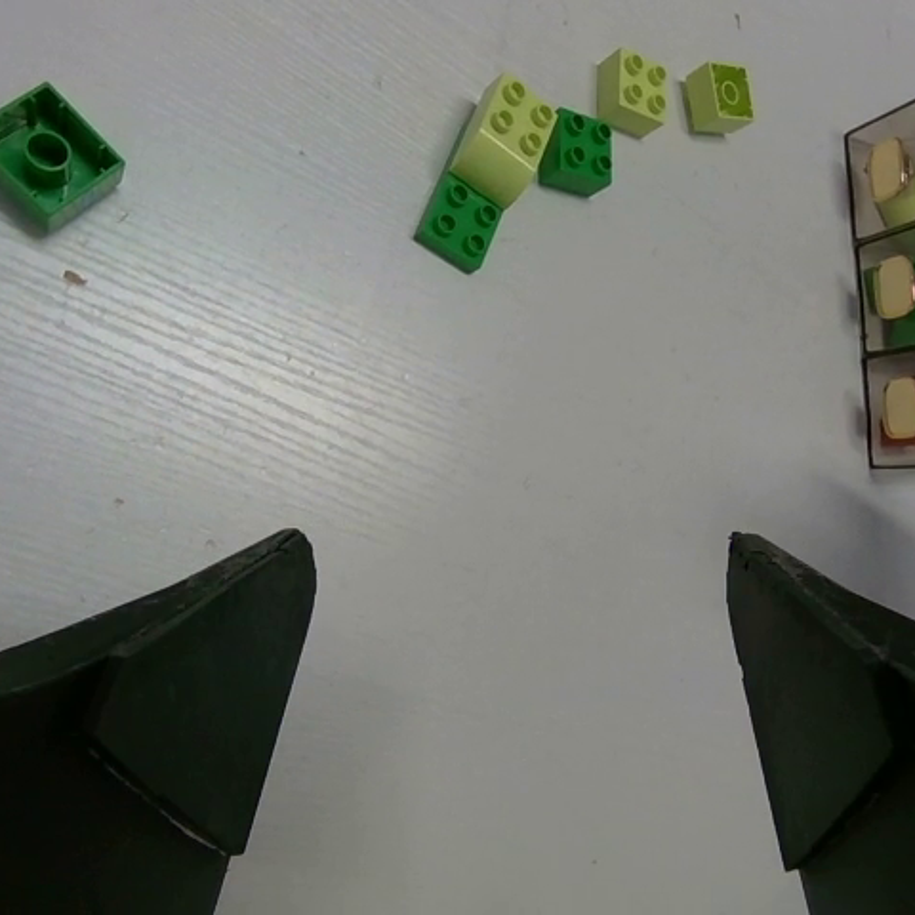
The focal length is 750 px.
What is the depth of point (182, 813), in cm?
9.7
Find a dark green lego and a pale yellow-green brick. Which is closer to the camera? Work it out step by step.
Dark green lego: pixel (35, 147), depth ~ 24.2 cm
Pale yellow-green brick: pixel (506, 138), depth ~ 32.7 cm
Depths: 24.2 < 32.7
Answer: dark green lego
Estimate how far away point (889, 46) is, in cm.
55.5
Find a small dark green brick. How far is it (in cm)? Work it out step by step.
Location: (458, 223)
Opposite edges: (442, 258), (476, 192)
Size in pixels = sqrt((476 - 442)**2 + (258 - 192)**2) = 74 px
True size ~ 3.5 cm
Distance from the camera = focal length * true size / size in pixels = 750 * 3.5 / 74 = 35.5 cm
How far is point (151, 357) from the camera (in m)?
0.273
